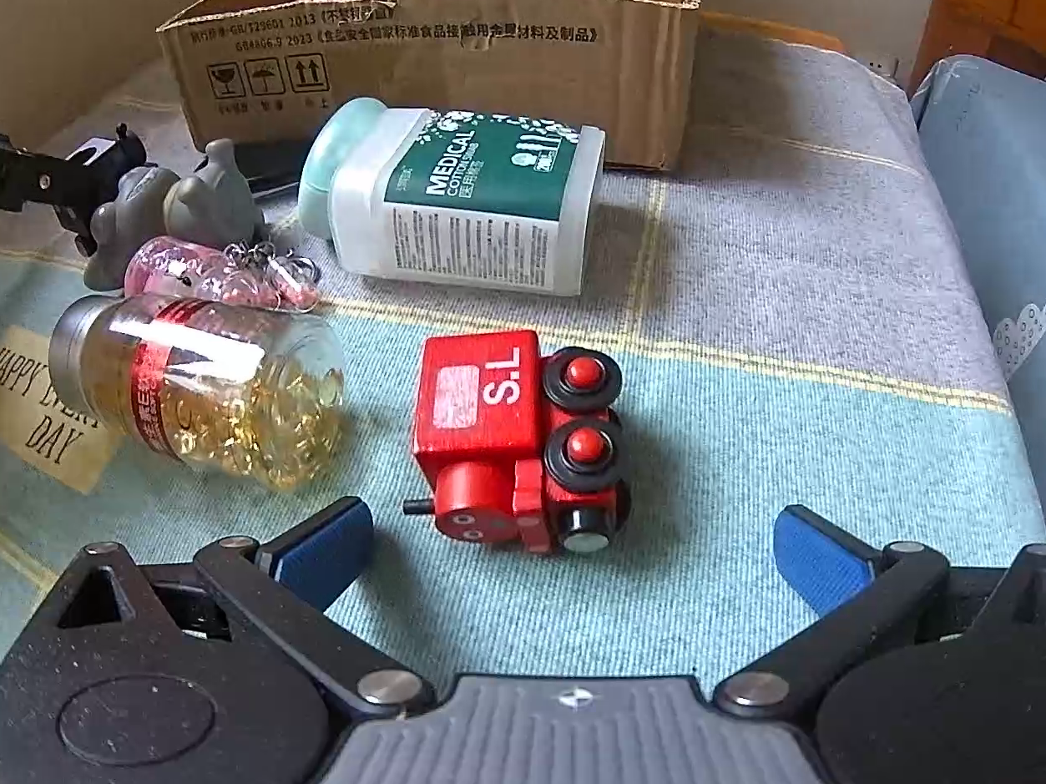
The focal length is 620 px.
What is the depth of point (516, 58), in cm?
22.3
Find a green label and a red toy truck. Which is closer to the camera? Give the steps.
Green label: pixel (505, 165), depth ≈ 18.7 cm
Red toy truck: pixel (514, 444), depth ≈ 13.6 cm
Depths: 13.6 < 18.7
Answer: red toy truck
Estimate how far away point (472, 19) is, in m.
0.212
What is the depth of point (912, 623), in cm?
7.3
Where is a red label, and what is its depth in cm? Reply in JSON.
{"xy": [153, 353], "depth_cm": 13.2}
